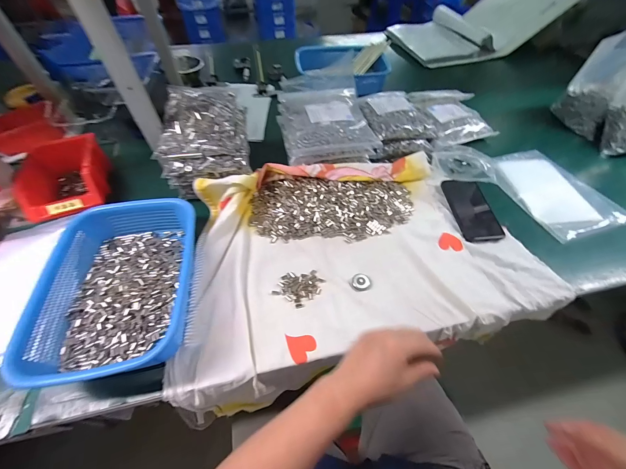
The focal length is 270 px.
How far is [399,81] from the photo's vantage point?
1.11 metres

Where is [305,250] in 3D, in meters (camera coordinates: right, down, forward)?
(-0.014, 0.032, 0.521)

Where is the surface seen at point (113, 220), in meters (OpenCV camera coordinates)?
(-0.357, -0.026, 0.489)

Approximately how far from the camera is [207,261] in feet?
1.54

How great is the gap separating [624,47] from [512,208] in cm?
53.3

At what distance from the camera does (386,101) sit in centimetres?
65.0

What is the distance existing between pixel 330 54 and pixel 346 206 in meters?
0.58

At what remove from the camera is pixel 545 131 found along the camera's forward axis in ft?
2.80

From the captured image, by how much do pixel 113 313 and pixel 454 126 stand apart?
0.83m

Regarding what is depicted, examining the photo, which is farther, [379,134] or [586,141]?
[586,141]

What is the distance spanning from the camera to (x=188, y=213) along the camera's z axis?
480 millimetres

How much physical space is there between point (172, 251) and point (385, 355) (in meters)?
0.40

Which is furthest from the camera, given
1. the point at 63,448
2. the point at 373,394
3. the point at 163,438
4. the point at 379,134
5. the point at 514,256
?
the point at 163,438

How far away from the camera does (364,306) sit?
449mm

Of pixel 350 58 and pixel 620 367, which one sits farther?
pixel 620 367

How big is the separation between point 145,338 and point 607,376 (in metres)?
1.75

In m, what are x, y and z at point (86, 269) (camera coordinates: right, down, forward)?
(-0.385, 0.060, 0.463)

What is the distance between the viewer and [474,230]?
0.54 meters

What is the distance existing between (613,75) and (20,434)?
4.409ft

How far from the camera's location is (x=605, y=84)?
2.302ft

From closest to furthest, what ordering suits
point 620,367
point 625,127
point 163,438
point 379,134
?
point 379,134
point 625,127
point 163,438
point 620,367

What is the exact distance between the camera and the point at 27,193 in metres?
0.52

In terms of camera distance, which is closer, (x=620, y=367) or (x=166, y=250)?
(x=166, y=250)
